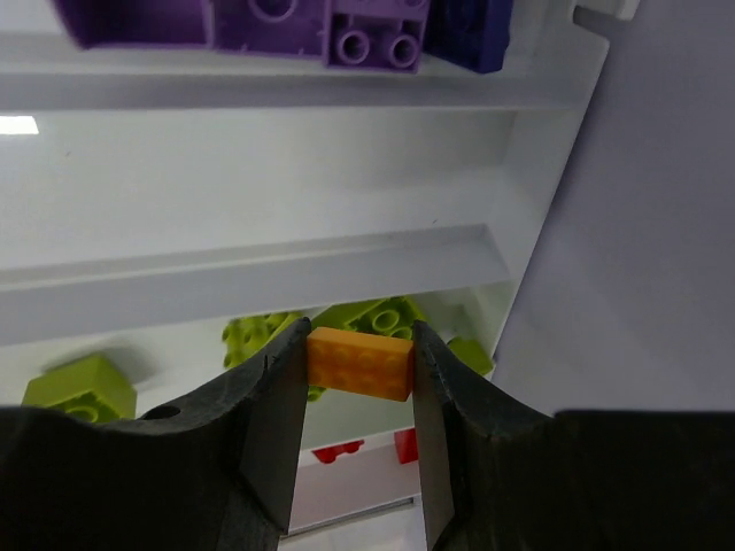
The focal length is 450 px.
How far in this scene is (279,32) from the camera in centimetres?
12.8

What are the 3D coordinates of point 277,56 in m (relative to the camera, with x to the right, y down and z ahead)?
(-0.029, -0.062, 0.129)

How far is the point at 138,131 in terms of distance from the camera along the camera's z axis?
151mm

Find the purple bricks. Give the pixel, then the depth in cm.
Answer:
[346, 28], 13.3 cm

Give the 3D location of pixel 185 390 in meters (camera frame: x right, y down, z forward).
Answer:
(-0.101, 0.062, 0.237)

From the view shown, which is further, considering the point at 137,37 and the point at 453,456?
the point at 137,37

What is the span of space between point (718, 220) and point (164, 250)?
0.620ft

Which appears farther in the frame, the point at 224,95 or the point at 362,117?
the point at 362,117

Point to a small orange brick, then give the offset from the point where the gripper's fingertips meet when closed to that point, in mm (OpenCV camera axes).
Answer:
(358, 362), offset (0, 8, -16)

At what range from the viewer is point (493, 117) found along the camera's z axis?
190mm

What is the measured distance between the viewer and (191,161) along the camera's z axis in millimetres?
163

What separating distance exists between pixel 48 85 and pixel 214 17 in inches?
2.23

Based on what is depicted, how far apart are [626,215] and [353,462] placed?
0.258 m

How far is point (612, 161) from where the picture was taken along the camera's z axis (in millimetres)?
153

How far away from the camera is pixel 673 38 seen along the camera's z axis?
12.8 centimetres

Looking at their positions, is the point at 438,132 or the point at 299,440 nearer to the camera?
the point at 299,440

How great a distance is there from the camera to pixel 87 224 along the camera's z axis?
166 millimetres

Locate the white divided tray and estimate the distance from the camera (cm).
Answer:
(231,172), 17.0 cm

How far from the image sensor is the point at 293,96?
0.141m

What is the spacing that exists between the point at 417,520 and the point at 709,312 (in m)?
0.374
